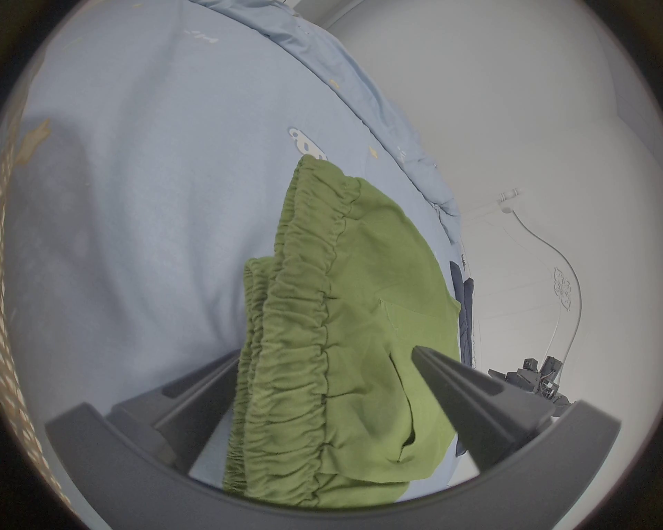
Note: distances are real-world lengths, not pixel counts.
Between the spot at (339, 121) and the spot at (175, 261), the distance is 0.288 meters.
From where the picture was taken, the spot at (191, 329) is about 0.061 meters away.
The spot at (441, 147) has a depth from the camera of 1.128 meters.
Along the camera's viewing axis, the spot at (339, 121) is 0.230 meters out.
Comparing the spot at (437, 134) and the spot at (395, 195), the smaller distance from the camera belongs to the spot at (395, 195).
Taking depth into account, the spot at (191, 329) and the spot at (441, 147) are 1.721 meters apart.
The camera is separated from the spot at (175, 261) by 0.063 meters.
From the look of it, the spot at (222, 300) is 0.074 meters from the camera.
